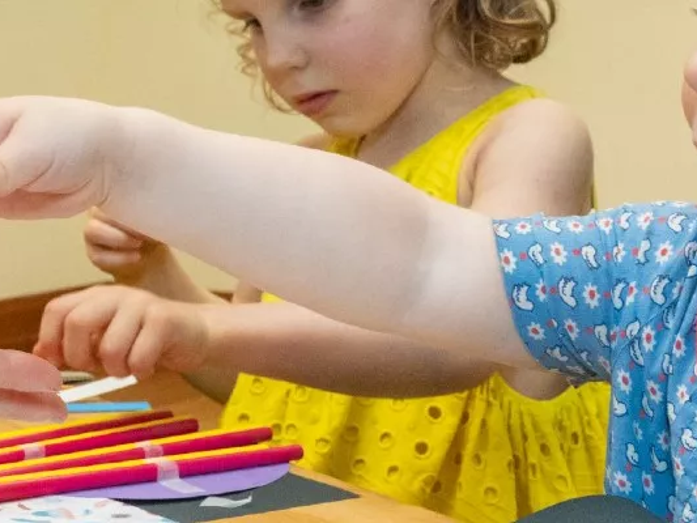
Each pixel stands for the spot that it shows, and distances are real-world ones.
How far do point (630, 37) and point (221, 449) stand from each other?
57.4 inches

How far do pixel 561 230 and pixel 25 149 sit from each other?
34 centimetres

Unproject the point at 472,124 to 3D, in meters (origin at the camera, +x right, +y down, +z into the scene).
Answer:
(0.10, -0.11, 1.35)

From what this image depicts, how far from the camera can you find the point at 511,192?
1.21 metres

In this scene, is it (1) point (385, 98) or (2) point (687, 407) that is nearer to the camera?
(2) point (687, 407)

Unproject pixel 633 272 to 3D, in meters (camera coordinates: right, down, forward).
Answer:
(0.16, 0.01, 0.92)

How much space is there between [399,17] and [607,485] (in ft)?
1.67

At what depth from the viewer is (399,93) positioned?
53.7 inches

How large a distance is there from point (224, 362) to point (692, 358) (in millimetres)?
380

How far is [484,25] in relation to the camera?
1.38m

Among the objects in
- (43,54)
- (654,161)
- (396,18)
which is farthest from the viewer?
(43,54)

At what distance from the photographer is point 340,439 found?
50.8 inches

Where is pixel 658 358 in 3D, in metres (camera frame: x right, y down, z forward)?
(0.17, 0.05, 0.89)

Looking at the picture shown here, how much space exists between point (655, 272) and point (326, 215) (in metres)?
0.19

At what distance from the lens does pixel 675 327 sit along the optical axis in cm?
89

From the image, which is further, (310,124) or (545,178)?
(310,124)

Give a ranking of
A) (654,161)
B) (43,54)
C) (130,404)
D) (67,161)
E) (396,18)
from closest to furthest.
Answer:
(67,161) < (130,404) < (396,18) < (654,161) < (43,54)

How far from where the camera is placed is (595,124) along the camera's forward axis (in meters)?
2.31

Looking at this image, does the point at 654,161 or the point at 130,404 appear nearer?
the point at 130,404

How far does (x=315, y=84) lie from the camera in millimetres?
1342

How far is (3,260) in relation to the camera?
2869 mm

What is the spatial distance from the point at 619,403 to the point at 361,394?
28cm

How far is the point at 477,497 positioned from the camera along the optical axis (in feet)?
4.10
